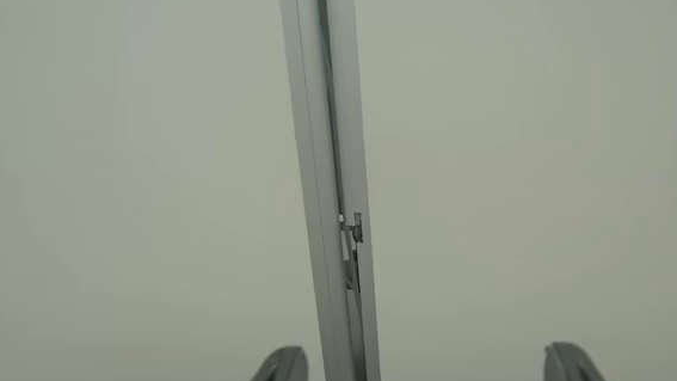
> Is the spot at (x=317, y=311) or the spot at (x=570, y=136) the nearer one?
the spot at (x=570, y=136)
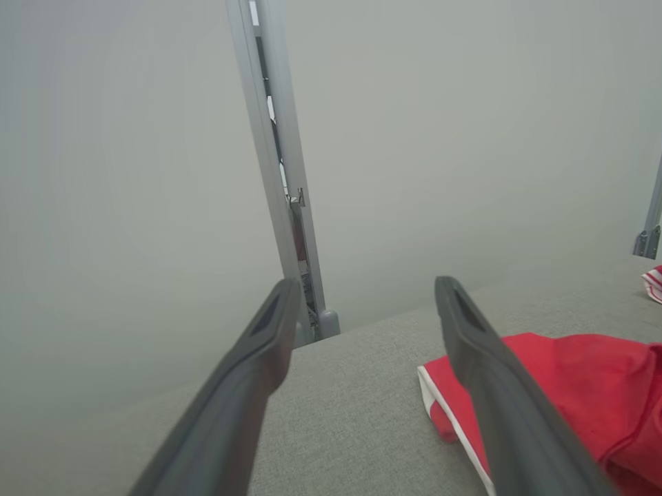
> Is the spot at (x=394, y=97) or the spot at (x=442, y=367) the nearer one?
the spot at (x=442, y=367)
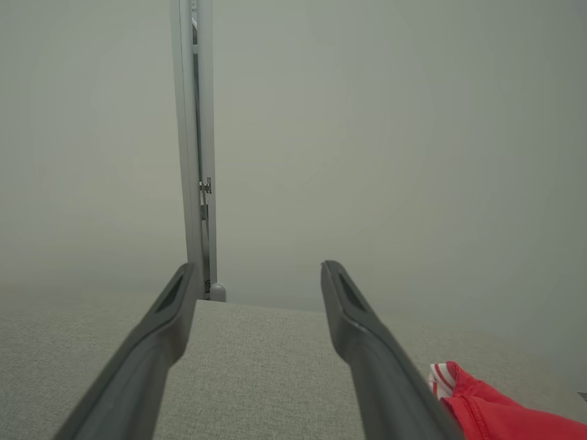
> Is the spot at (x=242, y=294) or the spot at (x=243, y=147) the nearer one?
the spot at (x=243, y=147)
